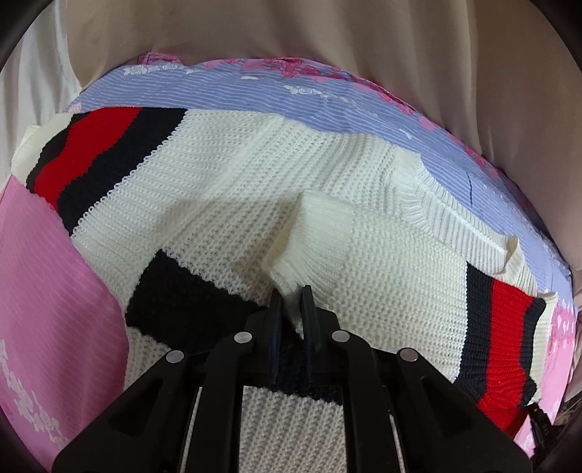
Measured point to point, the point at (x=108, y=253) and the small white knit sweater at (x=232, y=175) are 9.5 centimeters apart.
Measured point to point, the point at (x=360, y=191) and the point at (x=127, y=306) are 16.8 centimeters apart.
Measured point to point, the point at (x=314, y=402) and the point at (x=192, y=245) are 11.1 centimeters apart.
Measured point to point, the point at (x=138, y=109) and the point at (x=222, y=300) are 21.1 centimeters apart.
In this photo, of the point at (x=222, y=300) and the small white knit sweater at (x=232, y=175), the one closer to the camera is the point at (x=222, y=300).
